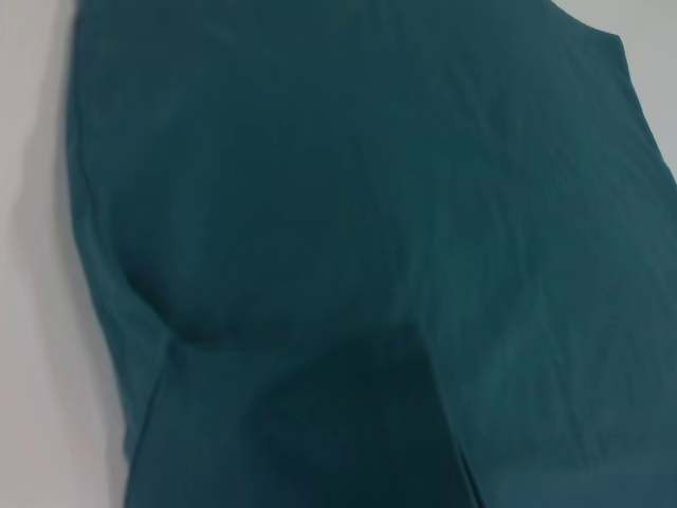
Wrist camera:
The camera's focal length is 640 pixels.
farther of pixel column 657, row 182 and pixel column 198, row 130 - Pixel column 657, row 182
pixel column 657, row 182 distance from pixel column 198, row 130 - 43 centimetres
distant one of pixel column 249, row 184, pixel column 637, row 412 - Pixel column 637, row 412
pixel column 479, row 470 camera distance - 28 centimetres
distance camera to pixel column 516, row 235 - 39 centimetres
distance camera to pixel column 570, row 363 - 36 centimetres
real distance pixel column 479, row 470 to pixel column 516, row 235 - 16 centimetres
